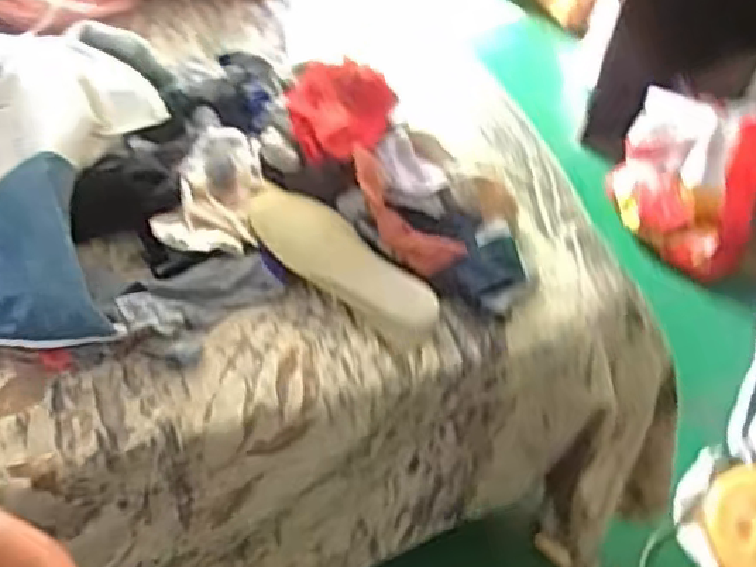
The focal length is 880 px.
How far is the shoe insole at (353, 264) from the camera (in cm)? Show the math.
Endpoints: (251, 197), (428, 335)
Physical size ~ 24.7 cm
Size in pixels = sqrt((428 - 251)**2 + (335 - 197)**2) = 224 px
Distance from the camera = focal length * physical size / size in pixels = 880 * 24.7 / 224 = 97.0 cm
